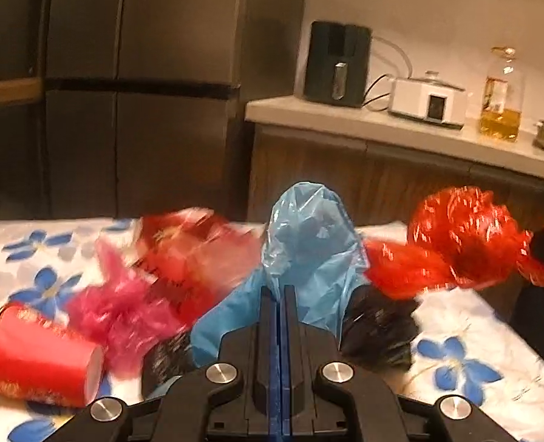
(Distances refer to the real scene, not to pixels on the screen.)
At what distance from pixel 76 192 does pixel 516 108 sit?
155.7cm

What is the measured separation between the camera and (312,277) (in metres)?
0.132

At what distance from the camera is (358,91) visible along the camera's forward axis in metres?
1.222

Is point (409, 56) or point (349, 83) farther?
point (409, 56)

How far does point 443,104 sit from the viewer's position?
106.7 cm

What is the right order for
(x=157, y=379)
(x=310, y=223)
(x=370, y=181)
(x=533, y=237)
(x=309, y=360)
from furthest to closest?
(x=370, y=181), (x=157, y=379), (x=533, y=237), (x=310, y=223), (x=309, y=360)

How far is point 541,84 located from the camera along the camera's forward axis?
117.7cm

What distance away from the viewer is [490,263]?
17.7cm

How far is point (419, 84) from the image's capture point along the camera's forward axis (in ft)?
3.511

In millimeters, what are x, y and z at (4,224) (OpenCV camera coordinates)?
(-422, 9, 483)

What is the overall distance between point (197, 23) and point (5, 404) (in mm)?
893

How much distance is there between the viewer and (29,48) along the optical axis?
1.041 metres

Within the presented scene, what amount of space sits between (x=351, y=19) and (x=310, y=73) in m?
0.357

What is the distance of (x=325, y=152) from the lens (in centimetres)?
100.3

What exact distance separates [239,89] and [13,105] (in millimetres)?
815

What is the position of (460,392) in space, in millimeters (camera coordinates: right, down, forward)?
(177, 164, 296)

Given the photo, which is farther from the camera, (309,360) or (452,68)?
(452,68)
